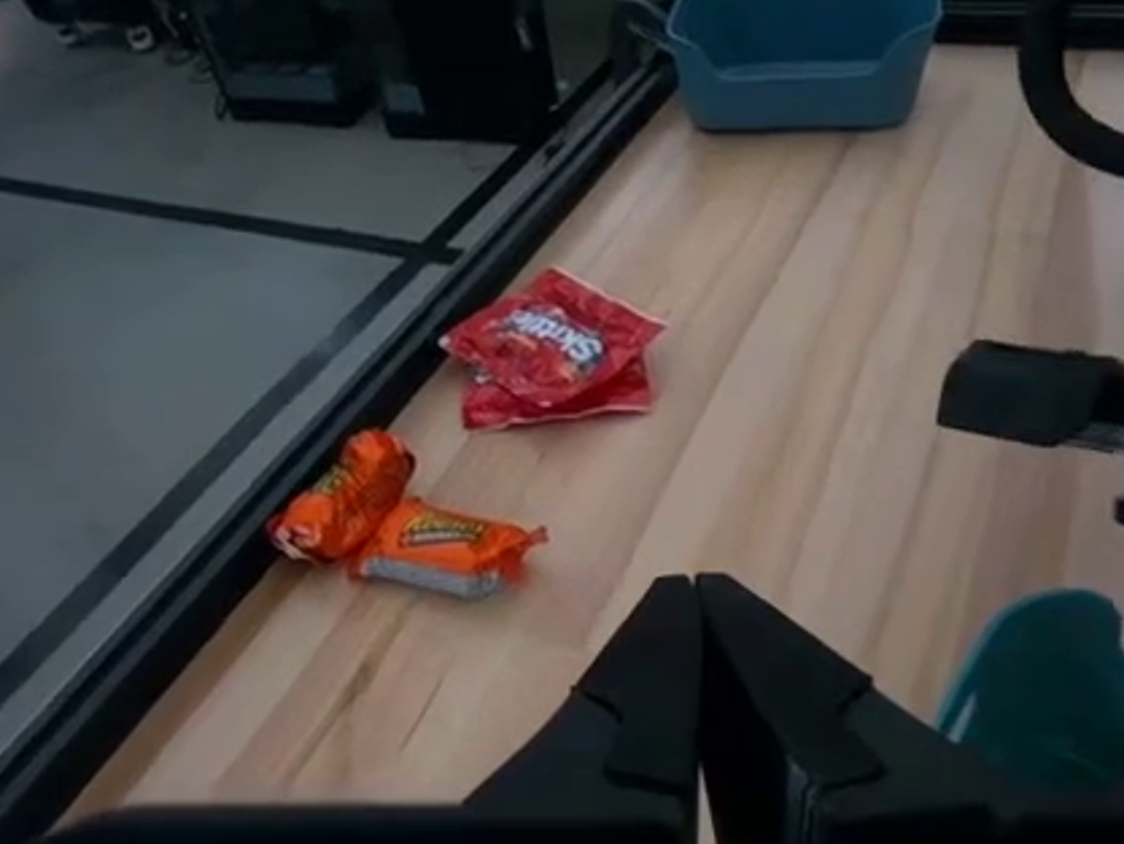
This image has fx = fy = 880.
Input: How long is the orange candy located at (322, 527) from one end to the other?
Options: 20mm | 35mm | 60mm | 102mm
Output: 60mm
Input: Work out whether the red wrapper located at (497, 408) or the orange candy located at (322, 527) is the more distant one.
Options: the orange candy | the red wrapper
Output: the red wrapper
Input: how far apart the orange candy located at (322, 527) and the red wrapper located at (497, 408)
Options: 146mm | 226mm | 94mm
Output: 94mm
